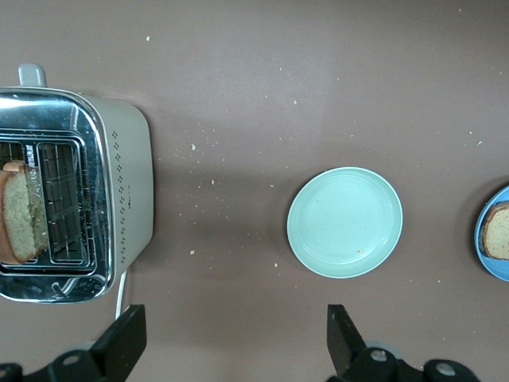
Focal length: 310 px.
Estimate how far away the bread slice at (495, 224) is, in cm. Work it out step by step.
Real size ≈ 9.9 cm
Edge pixels: (495, 204), (495, 258)
Size in the image = 258 − 204 = 54 px
Depth = focal length × real size / size in the image = 310 × 9.9 / 54 = 56.8 cm
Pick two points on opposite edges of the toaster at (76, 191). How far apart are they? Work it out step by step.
Real size ≈ 24.1 cm
Edge pixels: (76, 93), (76, 302)
Size in the image = 302 − 93 = 209 px
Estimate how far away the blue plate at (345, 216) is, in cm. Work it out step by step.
Real size ≈ 19.9 cm
Edge pixels: (287, 222), (402, 222)
Size in the image = 402 − 287 = 115 px
Depth = focal length × real size / size in the image = 310 × 19.9 / 115 = 53.6 cm
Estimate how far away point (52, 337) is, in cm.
58.1
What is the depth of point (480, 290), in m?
0.587
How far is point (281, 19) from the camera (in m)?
0.472
